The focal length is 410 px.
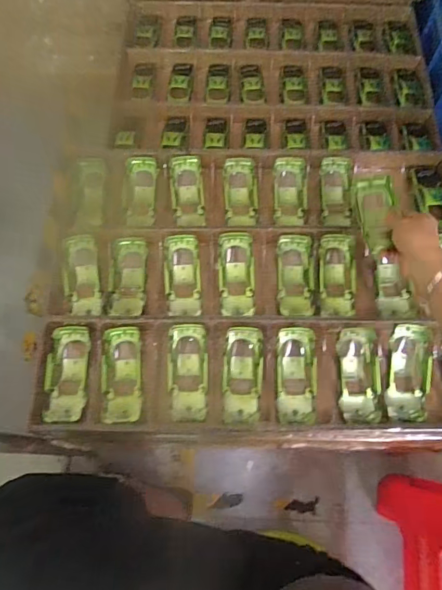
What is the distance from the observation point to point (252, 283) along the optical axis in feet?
2.086

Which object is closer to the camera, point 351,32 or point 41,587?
point 41,587

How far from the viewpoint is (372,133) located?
0.822 meters

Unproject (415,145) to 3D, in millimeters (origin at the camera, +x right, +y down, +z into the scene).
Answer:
(377, -290, 804)

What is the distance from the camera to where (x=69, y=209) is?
2.269 ft

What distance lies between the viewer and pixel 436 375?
596 mm

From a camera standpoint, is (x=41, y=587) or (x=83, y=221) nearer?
(x=41, y=587)

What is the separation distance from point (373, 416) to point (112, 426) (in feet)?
1.174

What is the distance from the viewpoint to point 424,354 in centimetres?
59.6

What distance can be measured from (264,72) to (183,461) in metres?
0.819

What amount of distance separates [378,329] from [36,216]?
91.0 cm

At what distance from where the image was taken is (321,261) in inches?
25.17

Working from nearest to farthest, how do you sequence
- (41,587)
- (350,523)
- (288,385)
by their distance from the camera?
(41,587)
(288,385)
(350,523)

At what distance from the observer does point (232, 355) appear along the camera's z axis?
0.590 m

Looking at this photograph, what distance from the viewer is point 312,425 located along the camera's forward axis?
563 mm

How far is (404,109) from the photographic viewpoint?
840mm

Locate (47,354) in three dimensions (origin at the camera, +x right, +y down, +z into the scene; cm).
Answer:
(-24.5, 8.4, 58.5)

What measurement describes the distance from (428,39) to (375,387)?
32.42 inches

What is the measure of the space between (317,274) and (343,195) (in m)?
0.161

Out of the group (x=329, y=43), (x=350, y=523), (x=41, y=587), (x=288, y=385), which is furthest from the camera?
(x=329, y=43)

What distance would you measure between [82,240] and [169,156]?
0.201 meters

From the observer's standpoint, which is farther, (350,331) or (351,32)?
(351,32)

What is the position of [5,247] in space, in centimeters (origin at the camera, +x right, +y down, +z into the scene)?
(-53.9, -11.8, 103.5)
